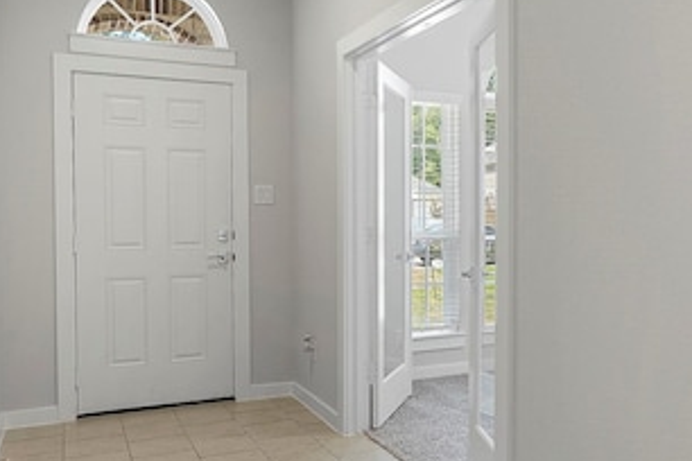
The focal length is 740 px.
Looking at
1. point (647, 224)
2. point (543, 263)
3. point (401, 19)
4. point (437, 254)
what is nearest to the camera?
point (647, 224)

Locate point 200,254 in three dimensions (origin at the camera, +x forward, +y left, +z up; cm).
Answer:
(474, 88, -15)

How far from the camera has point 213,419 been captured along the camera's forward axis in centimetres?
440

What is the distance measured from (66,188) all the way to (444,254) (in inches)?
101

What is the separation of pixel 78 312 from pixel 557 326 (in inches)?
127

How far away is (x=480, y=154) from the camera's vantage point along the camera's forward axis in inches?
126

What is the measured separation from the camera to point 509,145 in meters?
2.34

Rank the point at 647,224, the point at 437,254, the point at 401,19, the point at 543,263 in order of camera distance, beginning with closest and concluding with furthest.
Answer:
the point at 647,224 < the point at 543,263 < the point at 401,19 < the point at 437,254

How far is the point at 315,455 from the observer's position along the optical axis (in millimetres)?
3646

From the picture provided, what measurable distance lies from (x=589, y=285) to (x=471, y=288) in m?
1.14

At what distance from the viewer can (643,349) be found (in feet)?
5.86

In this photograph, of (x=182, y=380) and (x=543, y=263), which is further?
(x=182, y=380)

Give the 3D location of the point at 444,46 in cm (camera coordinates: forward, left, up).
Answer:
(540, -74, 136)

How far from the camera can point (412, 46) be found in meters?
5.34

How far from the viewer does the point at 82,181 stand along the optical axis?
4.53 m

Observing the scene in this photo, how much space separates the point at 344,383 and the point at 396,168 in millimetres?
1257

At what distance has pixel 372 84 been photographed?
3896 millimetres

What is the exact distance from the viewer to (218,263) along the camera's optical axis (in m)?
4.76

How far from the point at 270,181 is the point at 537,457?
300 cm

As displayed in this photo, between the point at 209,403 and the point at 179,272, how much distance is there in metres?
0.85

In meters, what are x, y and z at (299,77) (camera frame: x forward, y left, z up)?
(4.74, 0.27, 0.96)

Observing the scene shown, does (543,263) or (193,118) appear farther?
(193,118)

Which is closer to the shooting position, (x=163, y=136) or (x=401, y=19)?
(x=401, y=19)
